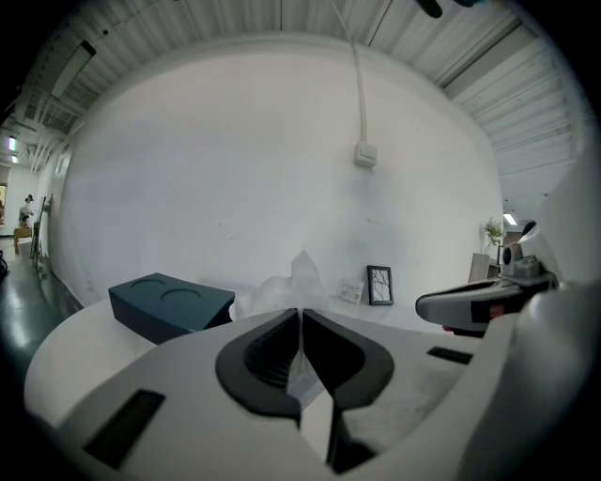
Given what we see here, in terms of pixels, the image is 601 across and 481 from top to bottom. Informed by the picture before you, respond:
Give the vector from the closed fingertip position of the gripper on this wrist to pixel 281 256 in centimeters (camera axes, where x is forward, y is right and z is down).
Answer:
(39.4, -7.6, 0.2)

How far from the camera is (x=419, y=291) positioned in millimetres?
570

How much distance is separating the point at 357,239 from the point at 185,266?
68.8 cm

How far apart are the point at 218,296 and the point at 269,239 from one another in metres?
0.27

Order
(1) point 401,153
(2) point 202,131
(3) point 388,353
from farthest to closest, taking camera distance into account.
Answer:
(1) point 401,153, (2) point 202,131, (3) point 388,353

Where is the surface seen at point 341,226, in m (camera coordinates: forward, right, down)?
(0.522, 0.154, -0.052)

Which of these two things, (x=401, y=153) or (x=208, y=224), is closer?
(x=208, y=224)

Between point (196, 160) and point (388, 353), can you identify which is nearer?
point (388, 353)

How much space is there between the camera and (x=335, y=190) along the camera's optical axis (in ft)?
1.69

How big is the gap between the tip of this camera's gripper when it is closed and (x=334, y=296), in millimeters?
463

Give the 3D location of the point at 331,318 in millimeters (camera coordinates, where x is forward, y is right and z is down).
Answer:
(86, 20, 52)

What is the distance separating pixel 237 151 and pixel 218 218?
271 millimetres

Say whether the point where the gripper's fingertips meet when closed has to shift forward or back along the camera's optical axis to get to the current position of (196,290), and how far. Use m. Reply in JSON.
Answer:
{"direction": "forward", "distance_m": 0.151}

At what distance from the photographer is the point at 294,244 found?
0.51m

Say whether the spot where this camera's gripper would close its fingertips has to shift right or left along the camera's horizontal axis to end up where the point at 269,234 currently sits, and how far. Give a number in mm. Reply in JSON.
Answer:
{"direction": "left", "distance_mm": 119}

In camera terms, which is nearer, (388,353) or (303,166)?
(388,353)

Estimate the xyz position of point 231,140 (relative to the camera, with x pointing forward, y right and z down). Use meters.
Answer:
(0.470, -0.277, -0.404)

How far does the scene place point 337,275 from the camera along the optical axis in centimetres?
52.5

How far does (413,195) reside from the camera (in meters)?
0.55

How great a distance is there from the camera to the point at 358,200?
1.723 feet

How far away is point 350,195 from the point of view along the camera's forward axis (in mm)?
522

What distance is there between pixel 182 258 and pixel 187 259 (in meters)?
0.02

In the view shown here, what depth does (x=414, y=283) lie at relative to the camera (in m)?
0.56

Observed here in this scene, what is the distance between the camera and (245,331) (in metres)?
0.07

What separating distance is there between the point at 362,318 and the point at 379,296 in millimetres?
157

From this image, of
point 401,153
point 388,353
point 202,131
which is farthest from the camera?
point 401,153

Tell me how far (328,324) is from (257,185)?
51.1cm
